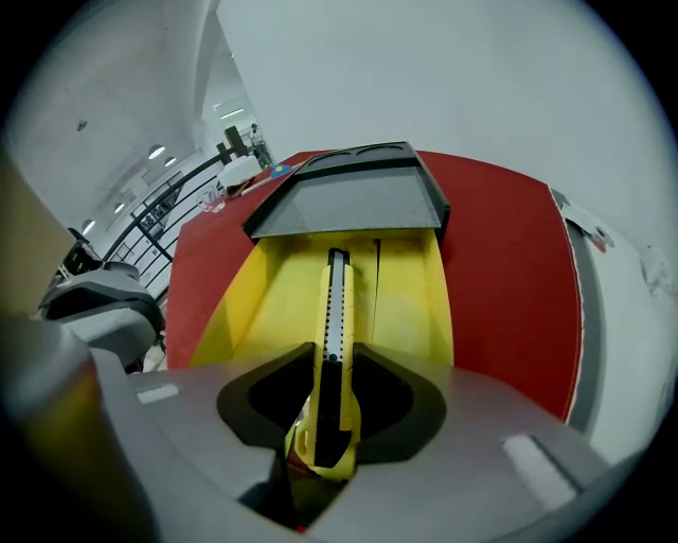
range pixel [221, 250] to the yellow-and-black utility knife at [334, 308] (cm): 32.9
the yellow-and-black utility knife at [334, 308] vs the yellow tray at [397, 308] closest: yellow-and-black utility knife
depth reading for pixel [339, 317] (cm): 11.3
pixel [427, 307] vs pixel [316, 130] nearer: pixel [427, 307]
